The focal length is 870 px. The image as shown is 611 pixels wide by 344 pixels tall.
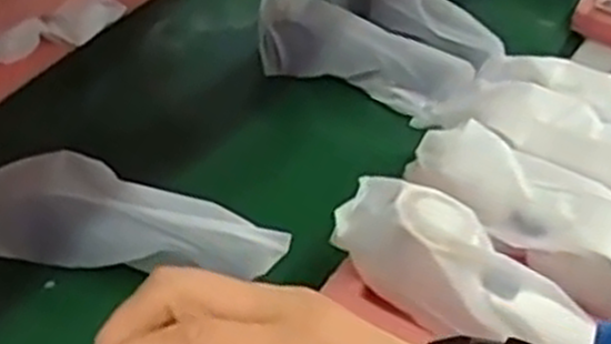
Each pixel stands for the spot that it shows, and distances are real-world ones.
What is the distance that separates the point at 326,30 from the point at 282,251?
275 mm

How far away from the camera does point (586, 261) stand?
54.3 cm

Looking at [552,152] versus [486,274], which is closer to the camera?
[486,274]

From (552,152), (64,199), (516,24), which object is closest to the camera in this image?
(64,199)

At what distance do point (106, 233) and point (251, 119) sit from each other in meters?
0.295

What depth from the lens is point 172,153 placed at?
0.807 m

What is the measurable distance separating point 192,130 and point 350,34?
17.4cm

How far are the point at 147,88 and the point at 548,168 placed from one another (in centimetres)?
36.3

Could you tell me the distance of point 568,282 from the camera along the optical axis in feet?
1.825

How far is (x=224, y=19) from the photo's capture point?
1.037 metres

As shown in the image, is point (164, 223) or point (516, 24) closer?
point (164, 223)

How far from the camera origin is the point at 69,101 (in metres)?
0.758

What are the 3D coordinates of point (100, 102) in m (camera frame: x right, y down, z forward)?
(-0.184, -0.063, 0.767)

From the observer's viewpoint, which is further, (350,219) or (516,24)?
(516,24)

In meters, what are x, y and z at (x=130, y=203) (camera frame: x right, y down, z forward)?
(-0.105, 0.019, 0.515)

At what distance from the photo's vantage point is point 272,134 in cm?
79.9

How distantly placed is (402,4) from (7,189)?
0.436m

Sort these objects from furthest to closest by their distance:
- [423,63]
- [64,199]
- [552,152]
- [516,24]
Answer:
[516,24]
[423,63]
[552,152]
[64,199]

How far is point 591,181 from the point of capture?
58.0 centimetres

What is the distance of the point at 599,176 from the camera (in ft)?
1.994

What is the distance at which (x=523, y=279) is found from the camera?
52.5 cm

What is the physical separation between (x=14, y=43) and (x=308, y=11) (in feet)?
0.806

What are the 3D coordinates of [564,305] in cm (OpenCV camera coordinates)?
(15.2, 7.9, 52.7)
